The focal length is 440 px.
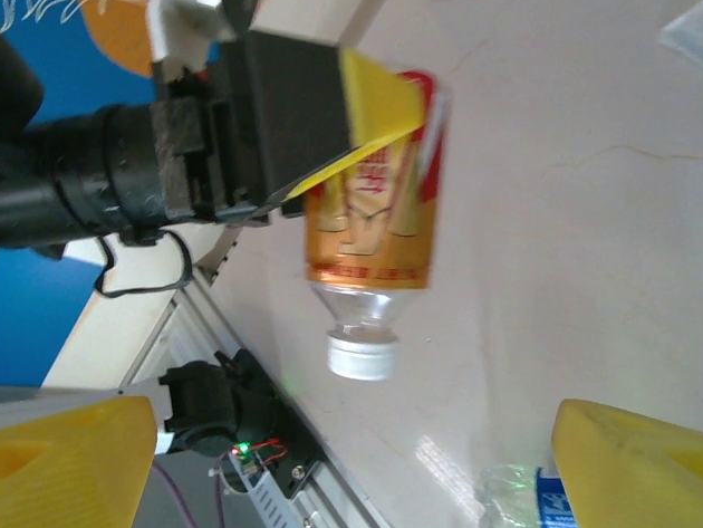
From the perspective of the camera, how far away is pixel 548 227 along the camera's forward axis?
1.325ft

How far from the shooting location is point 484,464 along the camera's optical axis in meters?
0.381

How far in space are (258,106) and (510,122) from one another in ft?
1.238

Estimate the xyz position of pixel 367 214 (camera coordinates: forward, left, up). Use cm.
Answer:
(17.8, -0.7, 2.0)

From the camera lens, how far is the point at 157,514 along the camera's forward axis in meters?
0.568

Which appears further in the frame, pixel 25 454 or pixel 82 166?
pixel 82 166

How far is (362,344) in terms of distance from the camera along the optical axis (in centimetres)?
19.0

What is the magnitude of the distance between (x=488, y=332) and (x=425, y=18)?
1.381 ft

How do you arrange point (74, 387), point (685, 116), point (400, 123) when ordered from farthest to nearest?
point (74, 387), point (685, 116), point (400, 123)

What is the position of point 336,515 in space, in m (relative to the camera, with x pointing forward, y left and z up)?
(0.454, 0.016, -0.261)

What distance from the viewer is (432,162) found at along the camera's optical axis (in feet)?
0.595

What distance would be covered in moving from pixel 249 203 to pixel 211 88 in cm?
4.9

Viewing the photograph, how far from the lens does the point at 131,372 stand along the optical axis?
756 mm

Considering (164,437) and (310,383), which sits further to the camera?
(310,383)

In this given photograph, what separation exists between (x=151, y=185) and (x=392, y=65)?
487mm

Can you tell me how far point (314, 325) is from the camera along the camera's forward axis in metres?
0.543

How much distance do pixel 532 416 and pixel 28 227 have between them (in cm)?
37.4

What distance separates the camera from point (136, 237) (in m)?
0.202

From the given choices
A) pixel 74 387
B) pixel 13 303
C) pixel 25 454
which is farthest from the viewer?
pixel 74 387

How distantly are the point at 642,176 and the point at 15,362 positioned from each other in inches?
31.70

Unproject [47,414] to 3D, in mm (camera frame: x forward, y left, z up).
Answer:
(359, 253, -125)

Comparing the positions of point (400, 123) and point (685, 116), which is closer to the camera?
point (400, 123)

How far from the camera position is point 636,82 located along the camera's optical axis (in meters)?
0.391
